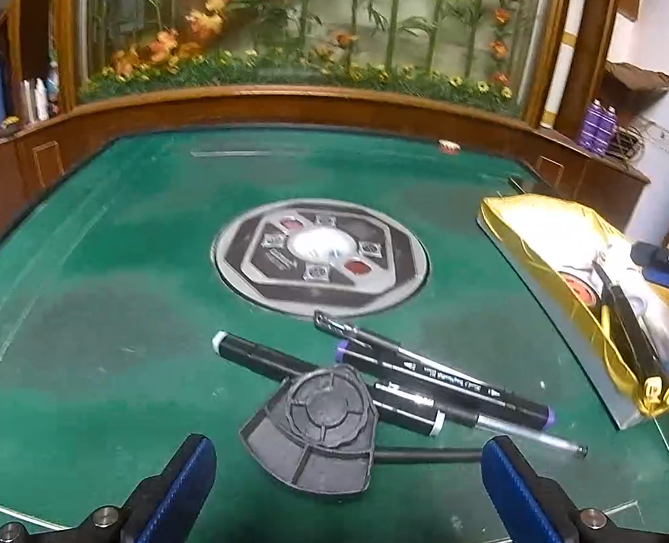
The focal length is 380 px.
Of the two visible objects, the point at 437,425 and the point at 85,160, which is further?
the point at 85,160

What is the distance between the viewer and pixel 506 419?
0.20m

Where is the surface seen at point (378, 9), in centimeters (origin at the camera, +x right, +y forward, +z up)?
(14.3, 113.2, 96.3)

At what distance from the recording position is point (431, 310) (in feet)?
0.94

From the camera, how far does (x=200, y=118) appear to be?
3.987ft

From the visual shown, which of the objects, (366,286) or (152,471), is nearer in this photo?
(152,471)

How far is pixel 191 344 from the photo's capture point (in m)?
0.24

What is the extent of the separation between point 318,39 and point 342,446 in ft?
4.54

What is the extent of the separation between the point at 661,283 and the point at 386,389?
25.6 cm

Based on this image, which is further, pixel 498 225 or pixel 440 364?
pixel 498 225

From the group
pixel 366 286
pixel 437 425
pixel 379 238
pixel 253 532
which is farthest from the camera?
pixel 379 238

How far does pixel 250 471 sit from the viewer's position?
0.17 m

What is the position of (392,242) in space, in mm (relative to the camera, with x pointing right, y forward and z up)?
(56, 364, 28)

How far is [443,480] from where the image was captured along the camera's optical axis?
17.3 centimetres

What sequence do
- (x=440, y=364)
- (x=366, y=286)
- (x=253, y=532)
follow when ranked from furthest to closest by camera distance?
(x=366, y=286), (x=440, y=364), (x=253, y=532)

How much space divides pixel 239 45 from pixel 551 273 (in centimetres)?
131.9

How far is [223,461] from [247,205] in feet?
0.95

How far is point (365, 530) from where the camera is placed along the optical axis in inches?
5.83

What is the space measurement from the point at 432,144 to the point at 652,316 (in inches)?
19.74

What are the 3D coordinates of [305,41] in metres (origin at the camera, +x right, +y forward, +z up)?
(-0.109, 1.183, 0.838)

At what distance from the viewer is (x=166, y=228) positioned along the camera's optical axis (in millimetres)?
357

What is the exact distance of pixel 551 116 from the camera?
1.40m

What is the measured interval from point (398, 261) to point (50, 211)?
0.44 metres
